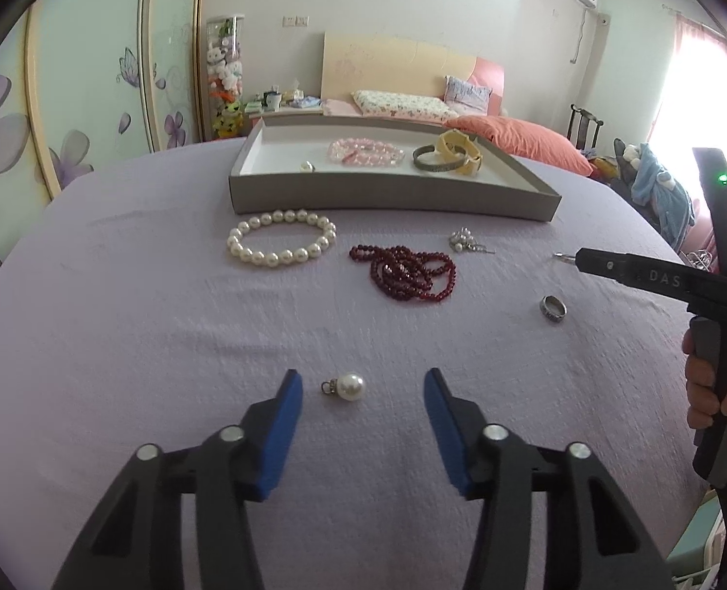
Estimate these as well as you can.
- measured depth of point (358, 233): 22 cm
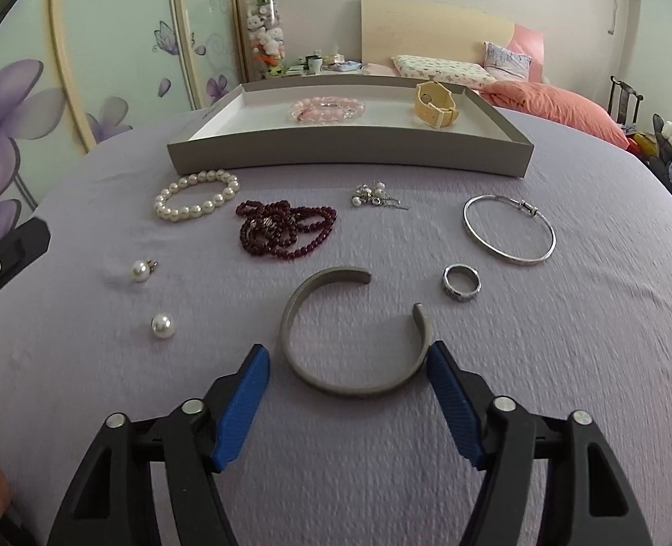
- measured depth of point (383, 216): 18 cm
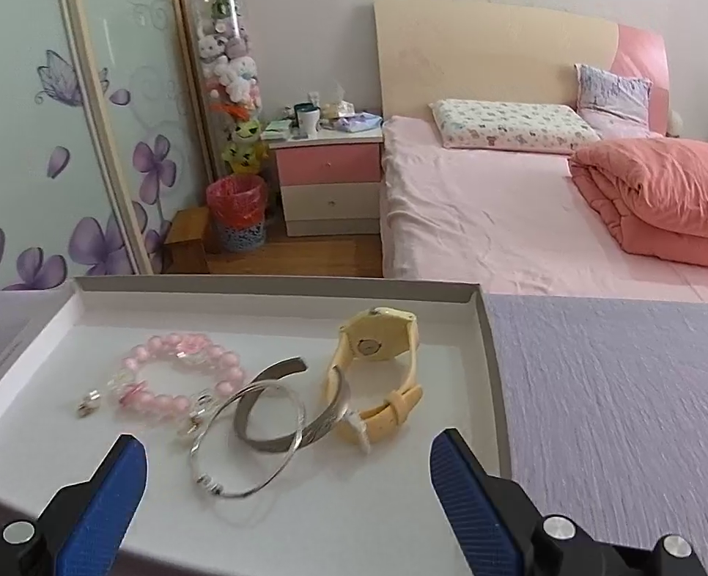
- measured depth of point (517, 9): 167 cm
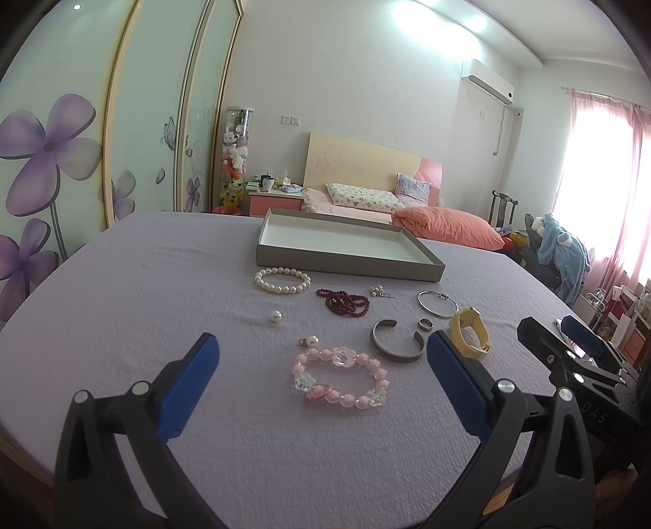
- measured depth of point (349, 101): 202 cm
